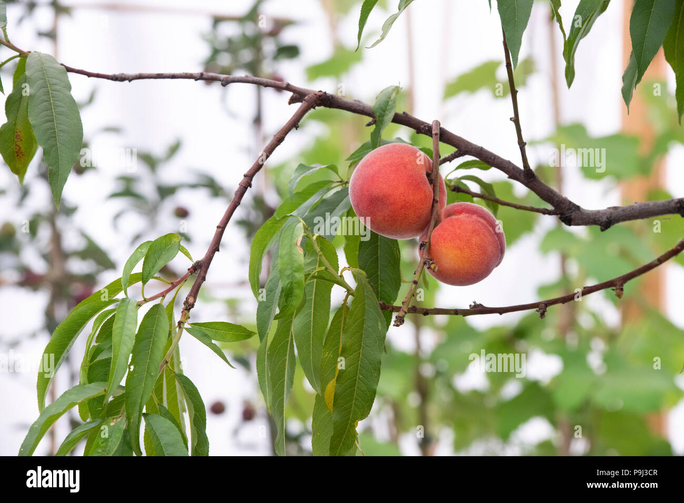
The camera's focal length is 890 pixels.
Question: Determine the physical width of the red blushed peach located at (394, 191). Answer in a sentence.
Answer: The red blushed peach located at (394, 191) measures 2.7 inches across.

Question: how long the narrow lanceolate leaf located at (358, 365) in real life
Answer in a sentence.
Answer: A ruler laid along the narrow lanceolate leaf located at (358, 365) would read about 4.8 inches.

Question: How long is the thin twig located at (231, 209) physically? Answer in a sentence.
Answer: End to end, the thin twig located at (231, 209) spans about 8.0 inches.

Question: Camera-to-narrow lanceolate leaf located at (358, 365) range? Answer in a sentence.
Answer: Along the camera's viewing axis, the narrow lanceolate leaf located at (358, 365) is 23.5 inches out.

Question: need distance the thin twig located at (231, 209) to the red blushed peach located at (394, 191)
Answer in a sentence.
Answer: The thin twig located at (231, 209) and the red blushed peach located at (394, 191) are 4.9 inches apart.

